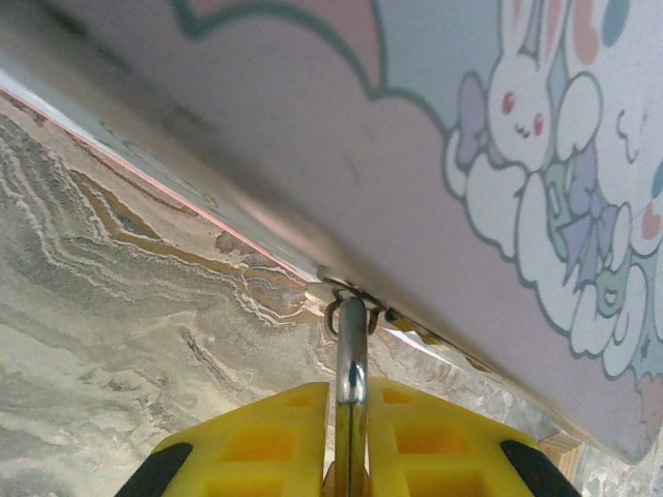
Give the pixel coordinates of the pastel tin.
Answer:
(414,155)

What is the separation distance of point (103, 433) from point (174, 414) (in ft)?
0.05

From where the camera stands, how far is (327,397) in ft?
0.26

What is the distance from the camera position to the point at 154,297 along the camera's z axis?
3.77 inches

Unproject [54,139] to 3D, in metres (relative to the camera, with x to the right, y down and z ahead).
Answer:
(-0.055, -0.021, 0.079)

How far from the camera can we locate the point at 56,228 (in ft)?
0.27

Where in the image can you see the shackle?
(349, 347)

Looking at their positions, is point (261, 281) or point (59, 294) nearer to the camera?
point (59, 294)

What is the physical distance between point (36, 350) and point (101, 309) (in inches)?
0.55

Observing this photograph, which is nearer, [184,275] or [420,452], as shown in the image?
[420,452]

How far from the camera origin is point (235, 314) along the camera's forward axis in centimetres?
10.9

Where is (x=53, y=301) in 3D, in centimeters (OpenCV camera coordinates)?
(-5.9, 1.1, 8.4)

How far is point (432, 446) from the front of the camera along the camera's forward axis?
0.07 m

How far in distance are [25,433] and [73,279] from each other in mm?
34

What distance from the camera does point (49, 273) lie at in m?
0.08

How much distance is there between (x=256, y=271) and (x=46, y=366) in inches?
2.00

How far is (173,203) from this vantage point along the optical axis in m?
0.09

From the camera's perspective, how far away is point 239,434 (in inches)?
2.60

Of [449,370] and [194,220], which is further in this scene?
[449,370]
